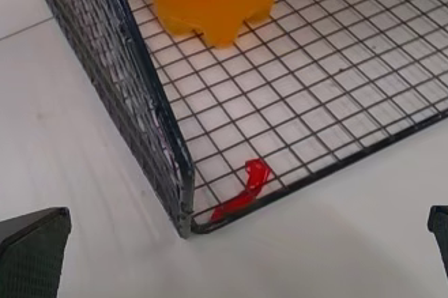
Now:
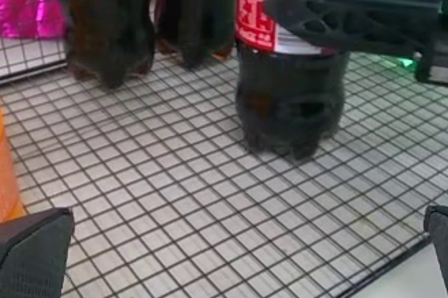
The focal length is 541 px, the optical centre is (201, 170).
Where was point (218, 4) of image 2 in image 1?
out of view
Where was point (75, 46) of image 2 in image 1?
out of view
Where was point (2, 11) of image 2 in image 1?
out of view
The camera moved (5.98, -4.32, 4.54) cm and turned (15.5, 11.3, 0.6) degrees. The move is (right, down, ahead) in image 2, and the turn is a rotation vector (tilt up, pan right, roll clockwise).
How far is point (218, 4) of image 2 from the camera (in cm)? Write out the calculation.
Same point in image 1: out of view, so can't triangulate
Depth ≈ 34.8 cm
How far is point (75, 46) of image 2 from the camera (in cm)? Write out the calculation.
Same point in image 1: out of view, so can't triangulate
Depth ≈ 33.2 cm
